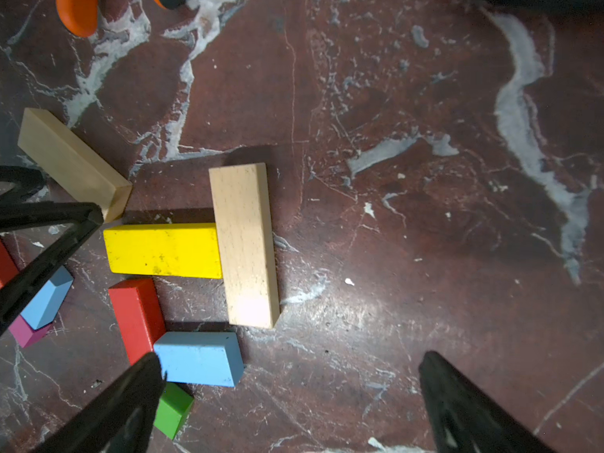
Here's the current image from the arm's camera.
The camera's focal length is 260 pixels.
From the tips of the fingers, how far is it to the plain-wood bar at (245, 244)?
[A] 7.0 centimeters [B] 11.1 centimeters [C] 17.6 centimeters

A

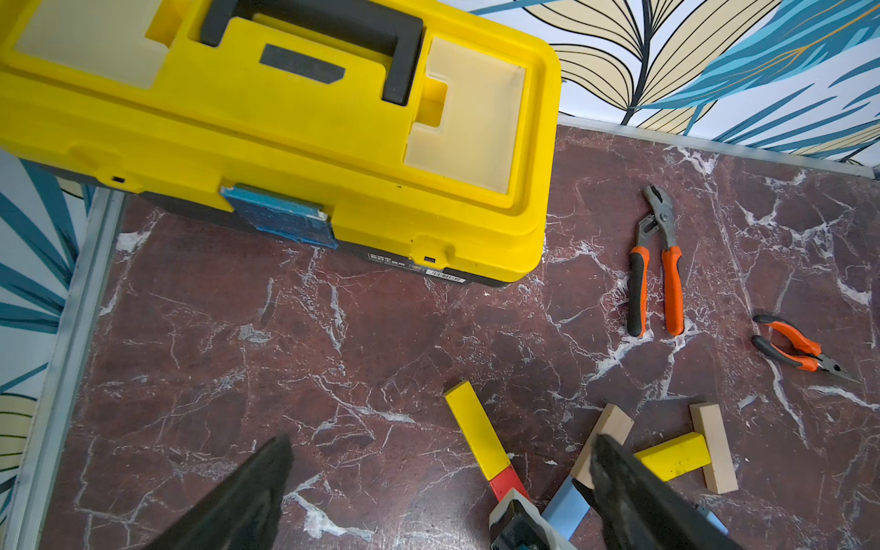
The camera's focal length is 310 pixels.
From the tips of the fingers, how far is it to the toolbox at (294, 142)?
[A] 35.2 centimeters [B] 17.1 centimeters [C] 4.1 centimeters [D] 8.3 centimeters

B

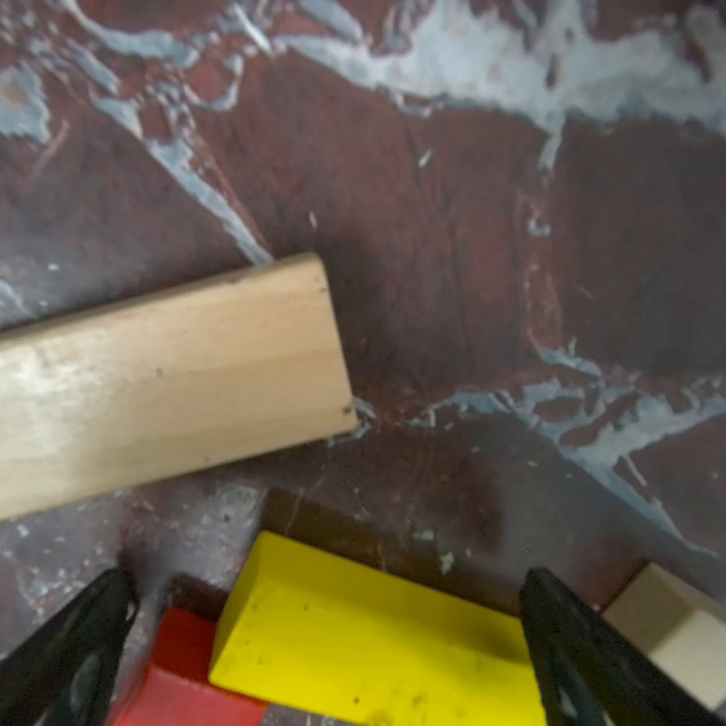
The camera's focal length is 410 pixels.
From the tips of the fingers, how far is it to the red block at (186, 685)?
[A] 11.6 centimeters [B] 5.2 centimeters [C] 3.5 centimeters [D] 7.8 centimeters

C

